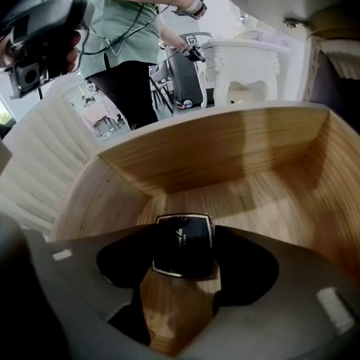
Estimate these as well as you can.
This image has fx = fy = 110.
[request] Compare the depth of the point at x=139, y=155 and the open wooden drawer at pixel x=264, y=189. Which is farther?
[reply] The open wooden drawer at pixel x=264, y=189
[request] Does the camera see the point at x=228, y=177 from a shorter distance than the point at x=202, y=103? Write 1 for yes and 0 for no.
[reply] 1
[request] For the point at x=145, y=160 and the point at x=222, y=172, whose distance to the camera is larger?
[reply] The point at x=222, y=172
